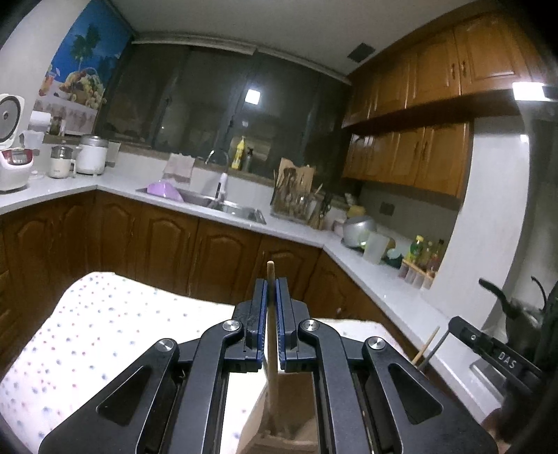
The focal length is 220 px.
What's the depth of the surface at (401, 127) in this frame (m)? Format: JSON
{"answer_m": 1.09}
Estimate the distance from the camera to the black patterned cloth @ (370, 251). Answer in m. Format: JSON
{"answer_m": null}
Depth reading at the surface at (103, 103) (m)? Format: JSON
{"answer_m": 1.34}
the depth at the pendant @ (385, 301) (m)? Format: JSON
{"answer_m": null}
